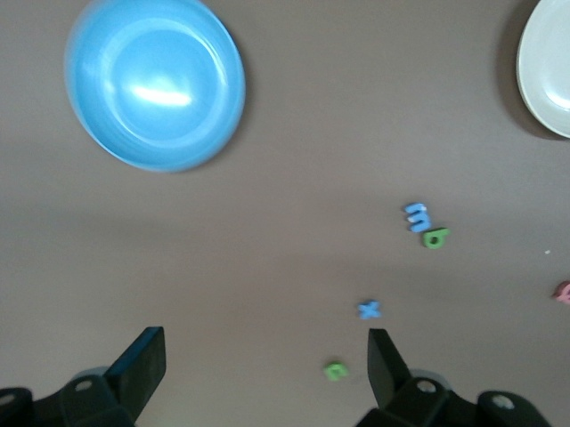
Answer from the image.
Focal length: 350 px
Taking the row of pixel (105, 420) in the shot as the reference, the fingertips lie above it.
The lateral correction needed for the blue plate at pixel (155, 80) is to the left.
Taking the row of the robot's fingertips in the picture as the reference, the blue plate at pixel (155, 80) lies above it.
